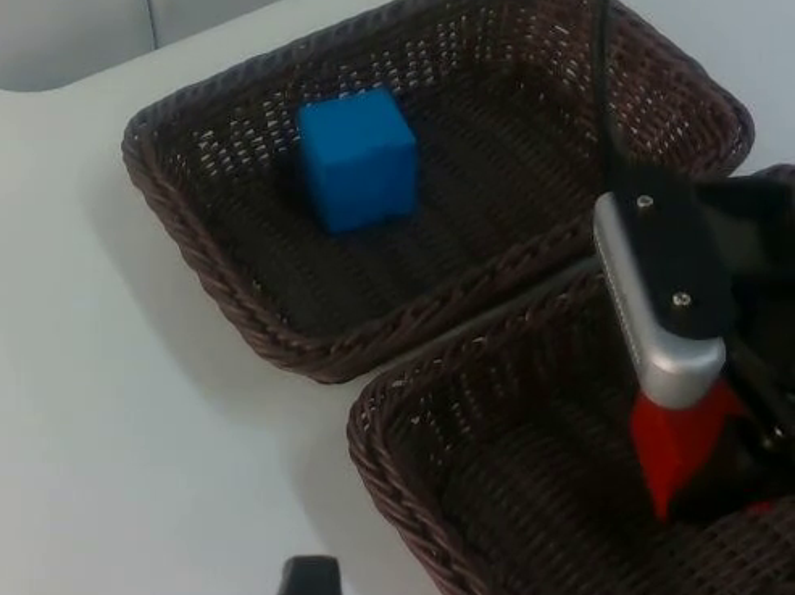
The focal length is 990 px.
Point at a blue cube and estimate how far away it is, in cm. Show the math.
Location: (360, 155)
Edges: (345, 97), (376, 221)
Apparent size = √((376 - 345)² + (221 - 97)²) = 128 px
Physical size ≈ 6.7 cm
Depth = focal length × physical size / apparent size = 990 × 6.7 / 128 = 51.8 cm
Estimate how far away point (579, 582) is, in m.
0.435
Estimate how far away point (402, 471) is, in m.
0.415
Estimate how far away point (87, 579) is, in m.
0.454
